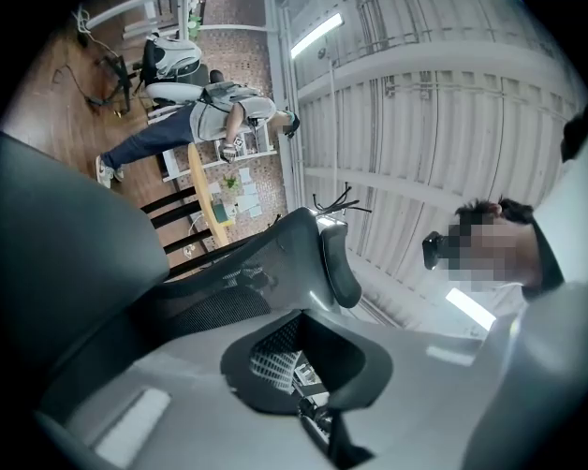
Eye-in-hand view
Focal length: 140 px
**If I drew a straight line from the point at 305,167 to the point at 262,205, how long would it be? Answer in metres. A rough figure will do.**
1.3 m

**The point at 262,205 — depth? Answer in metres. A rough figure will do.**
3.1 m

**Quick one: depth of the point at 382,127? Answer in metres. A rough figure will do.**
1.4 m

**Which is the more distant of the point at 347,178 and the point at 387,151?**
the point at 347,178

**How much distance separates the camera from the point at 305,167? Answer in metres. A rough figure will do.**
2.8 m

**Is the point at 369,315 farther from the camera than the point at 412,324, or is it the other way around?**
the point at 369,315

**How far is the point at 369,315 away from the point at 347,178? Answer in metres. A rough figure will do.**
2.7 m

